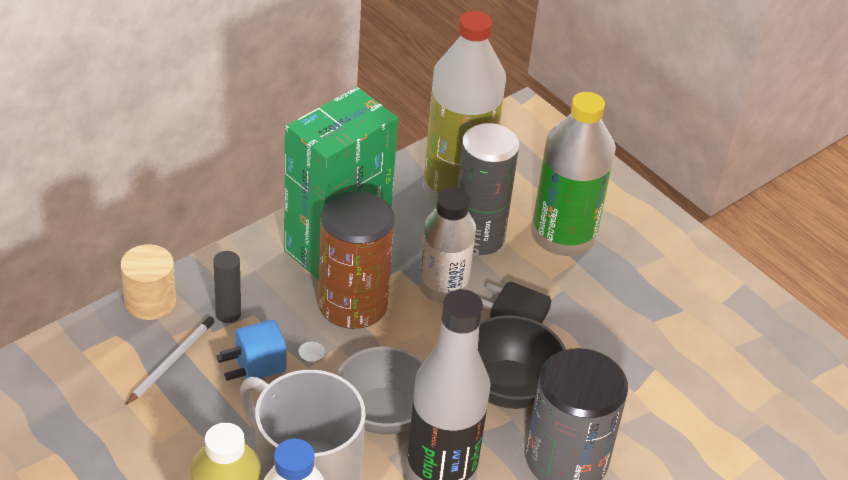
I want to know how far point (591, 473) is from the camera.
approx. 1.30 m

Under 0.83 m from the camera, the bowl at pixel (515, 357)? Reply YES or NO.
NO

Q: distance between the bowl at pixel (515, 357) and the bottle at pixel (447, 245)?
approx. 0.12 m

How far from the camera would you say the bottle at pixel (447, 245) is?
approx. 1.41 m

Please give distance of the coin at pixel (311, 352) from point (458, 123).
approx. 0.26 m

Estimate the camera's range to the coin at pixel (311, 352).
approx. 1.41 m

